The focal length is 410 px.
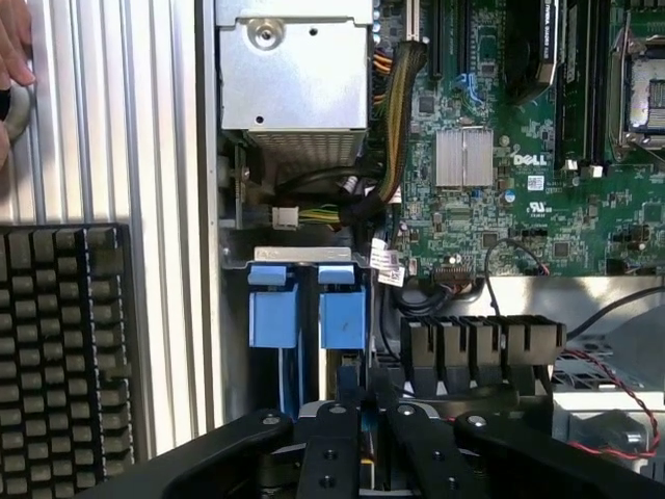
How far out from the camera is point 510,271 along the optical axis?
12.98 inches

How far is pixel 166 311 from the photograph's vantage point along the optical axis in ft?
1.160

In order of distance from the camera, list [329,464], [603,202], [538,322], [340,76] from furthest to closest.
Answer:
[603,202] > [538,322] > [340,76] > [329,464]

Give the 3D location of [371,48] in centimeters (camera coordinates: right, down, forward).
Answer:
(1.8, -9.3, 18.5)

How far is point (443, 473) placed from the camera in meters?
0.078

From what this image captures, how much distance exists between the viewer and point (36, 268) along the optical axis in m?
0.315

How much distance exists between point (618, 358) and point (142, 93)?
1.393ft

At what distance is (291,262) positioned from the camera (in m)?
0.191

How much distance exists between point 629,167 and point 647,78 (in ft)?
0.227

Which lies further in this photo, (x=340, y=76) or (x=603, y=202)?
(x=603, y=202)

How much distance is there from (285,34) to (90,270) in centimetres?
24.9

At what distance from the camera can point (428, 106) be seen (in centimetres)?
31.8

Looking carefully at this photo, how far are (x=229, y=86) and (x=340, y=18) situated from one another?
0.055 m

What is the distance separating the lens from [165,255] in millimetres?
350

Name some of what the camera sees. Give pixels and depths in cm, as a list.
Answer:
- disk (343, 320): 19.1 cm
- keyboard (62, 355): 31.8 cm
- motherboard (499, 207): 32.5 cm

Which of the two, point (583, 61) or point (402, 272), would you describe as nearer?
point (402, 272)

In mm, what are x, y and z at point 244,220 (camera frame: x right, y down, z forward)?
(-43, -16, 202)

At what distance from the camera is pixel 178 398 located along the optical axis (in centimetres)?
36.0
